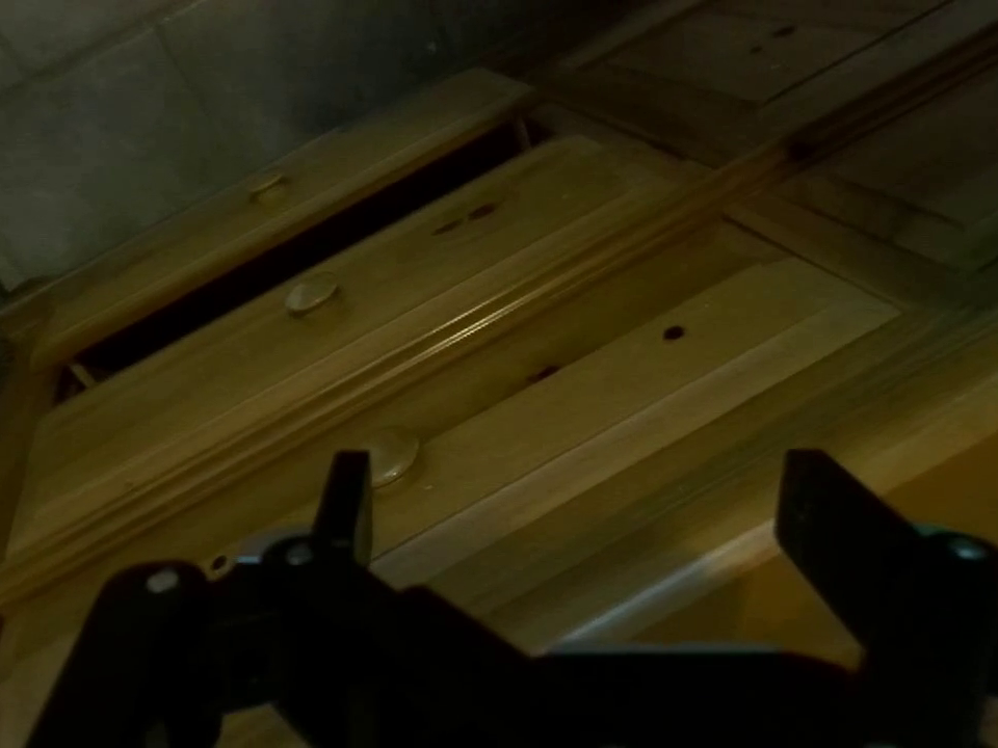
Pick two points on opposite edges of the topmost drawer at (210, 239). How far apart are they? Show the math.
True size ≈ 52.1 cm
Edge pixels: (41, 331), (506, 79)
Size in pixels = √((506 - 41)² + (331 - 79)²) = 529 px
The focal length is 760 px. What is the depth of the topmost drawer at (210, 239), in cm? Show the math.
Depth = focal length · true size / size in pixels = 760 · 52.1 / 529 = 74.9 cm
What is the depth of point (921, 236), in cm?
40.8
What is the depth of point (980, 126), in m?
0.464
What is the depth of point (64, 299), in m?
0.800
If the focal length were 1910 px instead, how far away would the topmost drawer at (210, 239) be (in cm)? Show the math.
Depth = focal length · true size / size in pixels = 1910 · 52.1 / 529 = 188.1 cm
